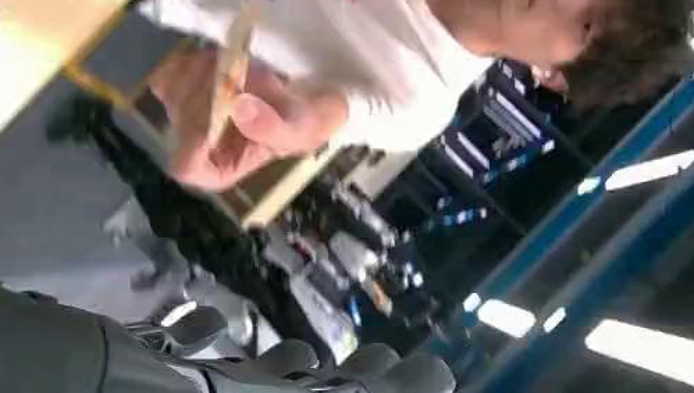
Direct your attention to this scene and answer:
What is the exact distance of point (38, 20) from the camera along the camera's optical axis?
1.935 ft

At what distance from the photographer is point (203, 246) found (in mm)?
2198

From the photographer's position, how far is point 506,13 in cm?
82.7

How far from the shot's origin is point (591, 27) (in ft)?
2.55

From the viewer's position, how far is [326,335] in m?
2.17

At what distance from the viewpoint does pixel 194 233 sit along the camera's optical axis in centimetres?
221.9

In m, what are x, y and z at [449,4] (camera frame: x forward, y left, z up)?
(0.881, -0.146, 0.276)

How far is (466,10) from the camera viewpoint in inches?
34.13

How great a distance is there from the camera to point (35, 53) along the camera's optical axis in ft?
2.06

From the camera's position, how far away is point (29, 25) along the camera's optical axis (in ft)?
1.93
